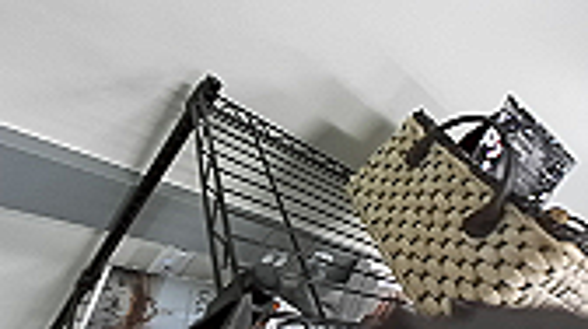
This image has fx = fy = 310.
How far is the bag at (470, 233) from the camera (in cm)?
33.9
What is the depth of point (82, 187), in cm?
51.3
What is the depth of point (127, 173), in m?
0.549
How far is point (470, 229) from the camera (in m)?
0.341
